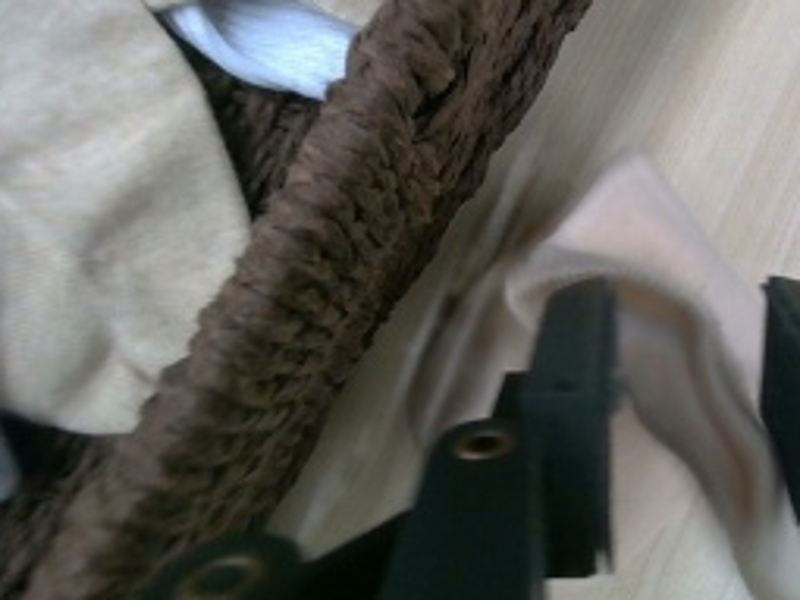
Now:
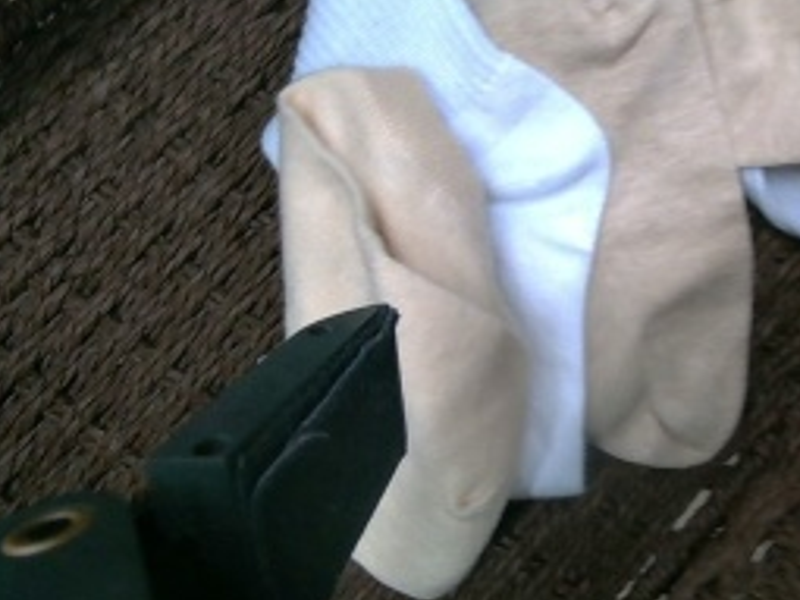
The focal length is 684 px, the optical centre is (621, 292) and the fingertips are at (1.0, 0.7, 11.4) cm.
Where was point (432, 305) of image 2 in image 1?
out of view
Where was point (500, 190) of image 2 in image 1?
out of view
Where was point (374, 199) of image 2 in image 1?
out of view
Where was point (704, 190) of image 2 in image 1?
[118, 50]
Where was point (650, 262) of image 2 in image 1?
[79, 166]
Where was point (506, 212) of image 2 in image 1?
out of view
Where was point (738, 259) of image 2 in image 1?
[194, 134]
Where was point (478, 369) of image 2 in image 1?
out of view
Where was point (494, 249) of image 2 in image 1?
out of view
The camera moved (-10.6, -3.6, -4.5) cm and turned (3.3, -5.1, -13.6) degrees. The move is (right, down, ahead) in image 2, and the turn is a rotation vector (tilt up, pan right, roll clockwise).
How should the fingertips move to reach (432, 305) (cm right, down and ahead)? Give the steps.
Match in image 1: out of view, so can't triangulate
Depth by eye: about 15.0 cm
Right of the camera = (x - centre x) * depth / focal length = (432 - 621) * 15.0 / 684 = -4.1 cm
Down from the camera = (y - centre y) * depth / focal length = (305 - 292) * 15.0 / 684 = 0.3 cm
From the fingertips = (right, down, depth) - fingertips = (-4.1, 0.3, 15.0) - (1.0, 0.7, 11.4) = (-5.1, -0.4, 3.6) cm
Would the fingertips close on that exact spot? no
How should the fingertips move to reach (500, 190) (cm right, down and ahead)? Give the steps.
Match in image 1: out of view, so can't triangulate
Depth by eye: about 19.2 cm
Right of the camera = (x - centre x) * depth / focal length = (500 - 621) * 19.2 / 684 = -3.4 cm
Down from the camera = (y - centre y) * depth / focal length = (190 - 292) * 19.2 / 684 = -2.9 cm
From the fingertips = (right, down, depth) - fingertips = (-3.4, -2.9, 19.2) - (1.0, 0.7, 11.4) = (-4.4, -3.6, 7.8) cm
Would the fingertips close on that exact spot? no
